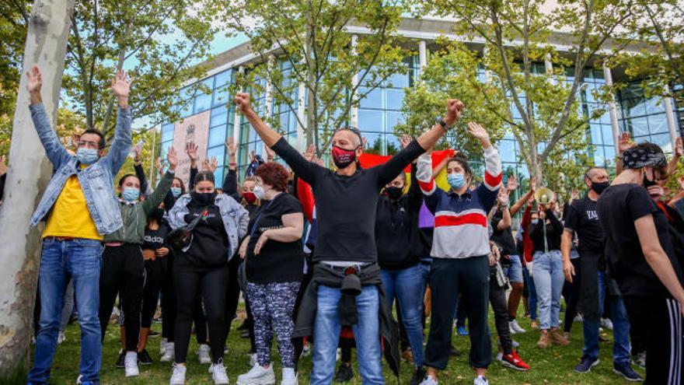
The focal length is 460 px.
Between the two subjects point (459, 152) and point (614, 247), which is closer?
point (614, 247)

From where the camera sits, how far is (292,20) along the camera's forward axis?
41.7ft

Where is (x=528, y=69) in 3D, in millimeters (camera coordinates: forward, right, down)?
(14109, 5750, -3793)

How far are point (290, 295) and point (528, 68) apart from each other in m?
12.1

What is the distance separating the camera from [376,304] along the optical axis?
10.6 ft

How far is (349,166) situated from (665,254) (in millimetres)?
2269

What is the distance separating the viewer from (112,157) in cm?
453

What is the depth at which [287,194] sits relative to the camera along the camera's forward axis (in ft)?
17.2

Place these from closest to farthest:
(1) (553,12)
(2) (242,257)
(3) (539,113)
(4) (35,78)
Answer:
1. (4) (35,78)
2. (2) (242,257)
3. (1) (553,12)
4. (3) (539,113)

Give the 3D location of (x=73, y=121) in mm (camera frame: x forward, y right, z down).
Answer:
(18828, -11069, -2915)

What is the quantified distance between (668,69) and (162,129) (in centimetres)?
4322

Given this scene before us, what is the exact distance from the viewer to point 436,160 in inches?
257

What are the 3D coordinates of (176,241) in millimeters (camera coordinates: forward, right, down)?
(5066, -1832, 543)

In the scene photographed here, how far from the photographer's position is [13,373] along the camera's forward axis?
4199mm

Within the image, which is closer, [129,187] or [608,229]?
[608,229]

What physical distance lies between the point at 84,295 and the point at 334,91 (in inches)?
480

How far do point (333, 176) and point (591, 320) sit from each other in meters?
4.24

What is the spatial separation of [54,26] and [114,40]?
334 inches

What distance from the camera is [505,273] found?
7824 mm

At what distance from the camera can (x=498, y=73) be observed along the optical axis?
1505 cm

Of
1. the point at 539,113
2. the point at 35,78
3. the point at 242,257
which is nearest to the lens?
the point at 35,78

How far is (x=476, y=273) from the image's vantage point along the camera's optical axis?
4.74 meters

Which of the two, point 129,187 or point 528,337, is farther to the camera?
point 528,337
